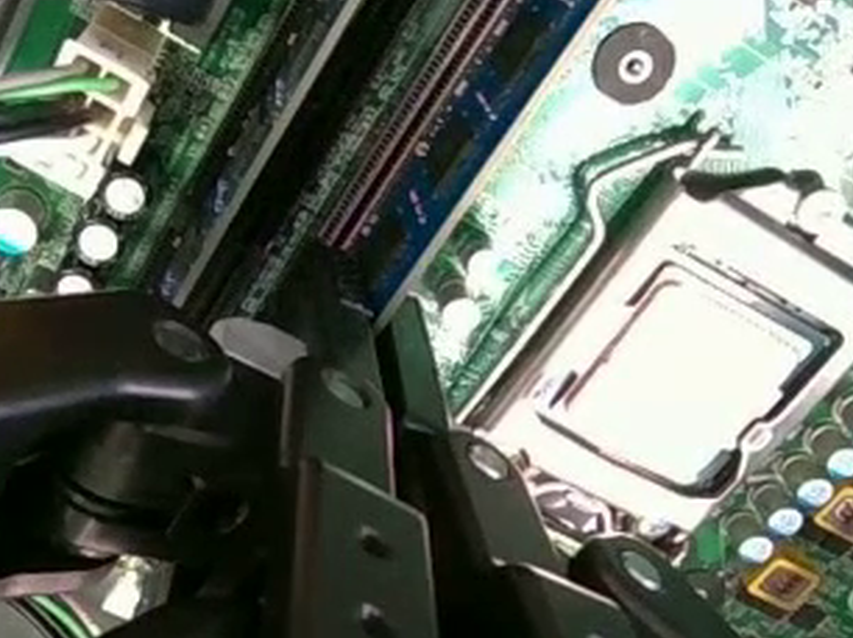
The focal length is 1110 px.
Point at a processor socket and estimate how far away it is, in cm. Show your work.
Position in the image: (673, 366)
Edges: (573, 487), (792, 230)
Size in the image = √((792 − 573)² + (487 − 230)²) = 338 px
True size ≈ 5.5 cm
Distance from the camera = focal length × true size ÷ size in the image = 1110 × 5.5 ÷ 338 = 18.1 cm
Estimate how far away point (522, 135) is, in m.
0.17
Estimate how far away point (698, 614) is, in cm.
12.1
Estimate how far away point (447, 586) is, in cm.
11.6
